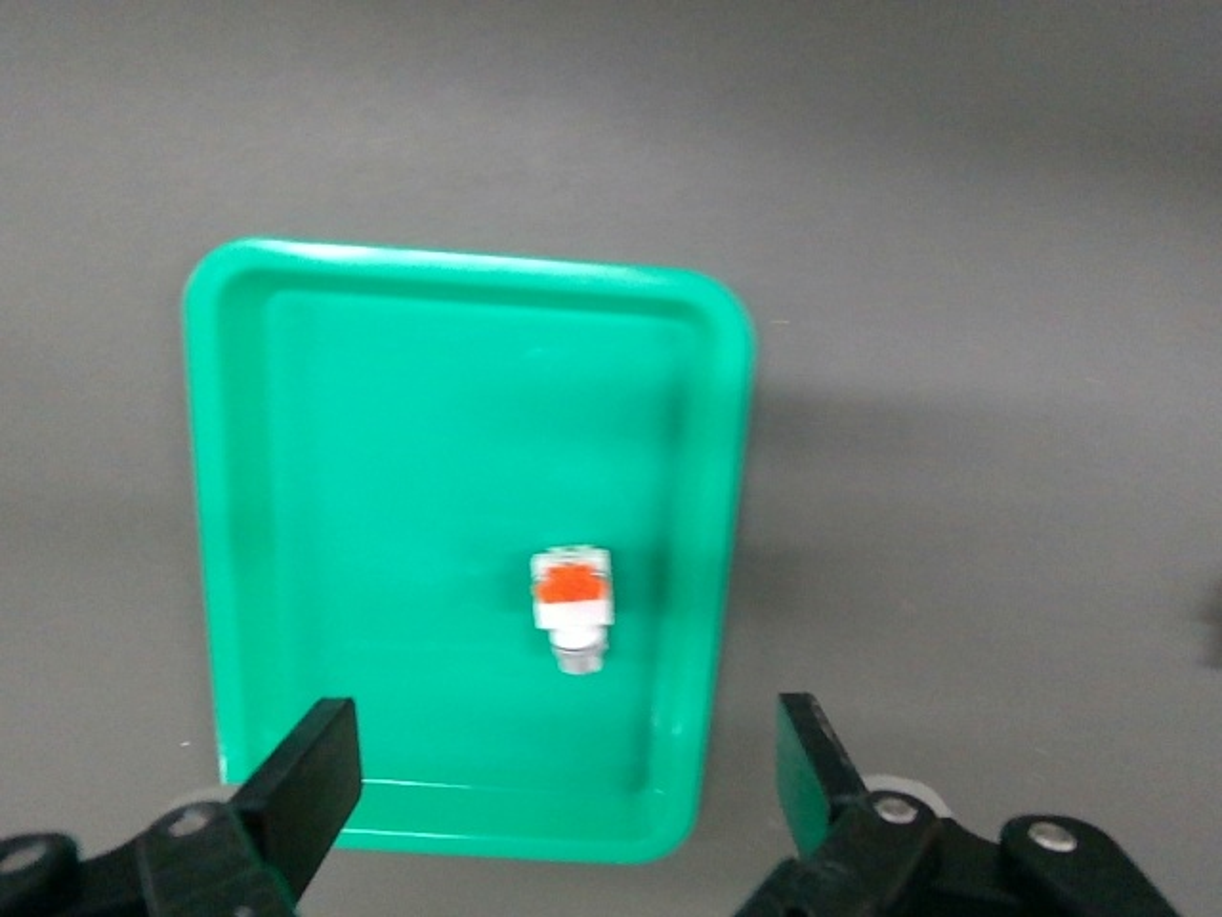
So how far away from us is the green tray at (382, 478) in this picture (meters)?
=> 0.390m
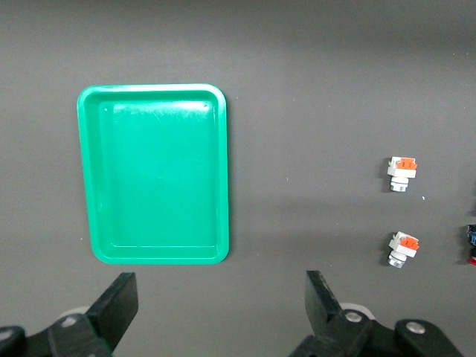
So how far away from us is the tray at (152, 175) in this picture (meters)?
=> 0.550m
